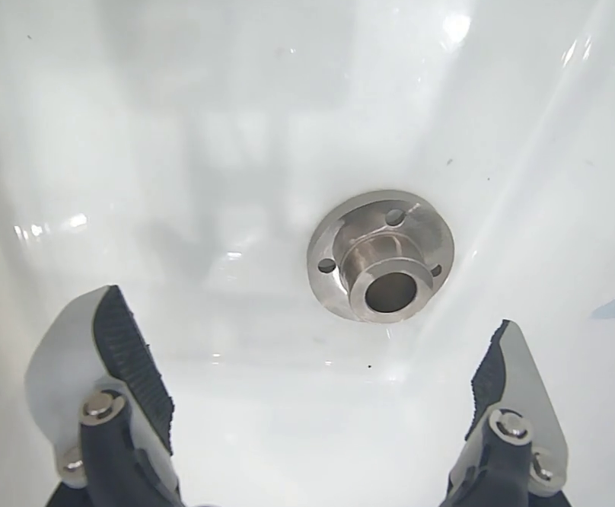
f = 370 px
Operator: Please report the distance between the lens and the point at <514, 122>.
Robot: 12.5 cm
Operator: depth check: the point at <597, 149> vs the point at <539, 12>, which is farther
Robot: the point at <597, 149>
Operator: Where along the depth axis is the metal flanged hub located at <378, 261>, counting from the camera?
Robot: 12.4 cm
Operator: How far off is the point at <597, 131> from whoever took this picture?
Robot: 12.9 cm
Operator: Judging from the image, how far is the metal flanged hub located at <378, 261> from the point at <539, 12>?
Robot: 8.5 cm
